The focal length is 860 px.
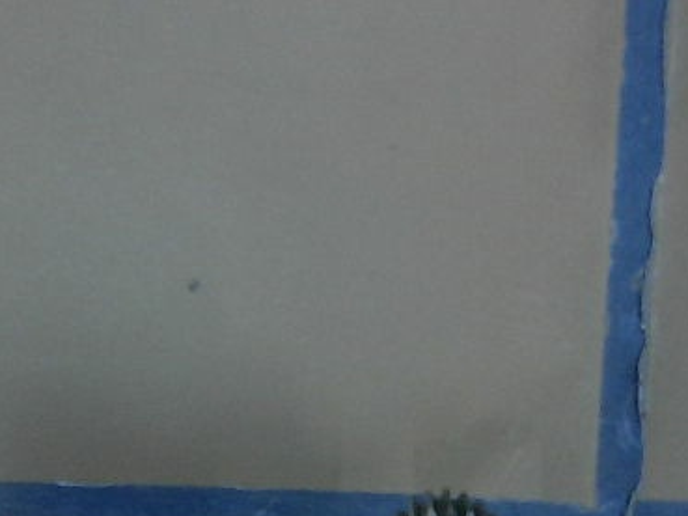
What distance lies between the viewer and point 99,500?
18.9 cm

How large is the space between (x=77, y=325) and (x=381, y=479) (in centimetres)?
7.3

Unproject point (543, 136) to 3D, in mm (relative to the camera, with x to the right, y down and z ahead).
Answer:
(42, -25, 181)

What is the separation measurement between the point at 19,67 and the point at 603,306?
13.2cm

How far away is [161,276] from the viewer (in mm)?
185

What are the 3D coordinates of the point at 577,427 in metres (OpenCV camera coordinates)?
(0.050, 0.037, 0.184)

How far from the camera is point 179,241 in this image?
0.606ft

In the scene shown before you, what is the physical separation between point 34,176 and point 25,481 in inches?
2.61

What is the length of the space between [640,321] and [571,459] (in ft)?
0.109

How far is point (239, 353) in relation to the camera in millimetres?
186

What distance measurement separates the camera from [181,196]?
0.604 ft

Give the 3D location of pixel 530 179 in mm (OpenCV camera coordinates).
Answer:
(39, -16, 181)

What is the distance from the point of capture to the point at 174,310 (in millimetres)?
186

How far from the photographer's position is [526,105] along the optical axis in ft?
0.592

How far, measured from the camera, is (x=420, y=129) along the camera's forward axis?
18.1 centimetres

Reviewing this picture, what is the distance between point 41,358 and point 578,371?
11.5 cm

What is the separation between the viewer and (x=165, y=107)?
7.21 inches

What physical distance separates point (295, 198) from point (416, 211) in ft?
0.084
